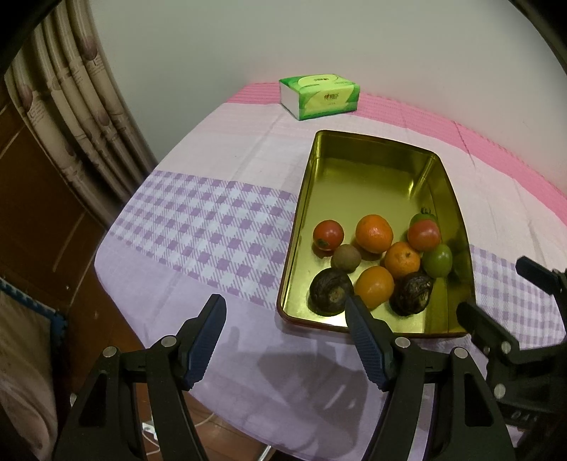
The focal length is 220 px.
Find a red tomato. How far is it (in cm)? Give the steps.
Pixel: (327, 232)
Opposite edges: (313, 235), (343, 235)
Apparent span = 343 − 313 = 30 px
True span ≈ 3.0 cm
Depth = focal length × true span ÷ apparent span = 220 × 3.0 ÷ 30 = 22.0 cm
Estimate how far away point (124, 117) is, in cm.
66.9
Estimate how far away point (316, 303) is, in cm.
17.3
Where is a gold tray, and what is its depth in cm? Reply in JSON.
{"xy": [355, 176], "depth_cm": 27.0}
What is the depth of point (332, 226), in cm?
20.3
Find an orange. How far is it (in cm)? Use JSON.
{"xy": [375, 284], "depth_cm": 17.1}
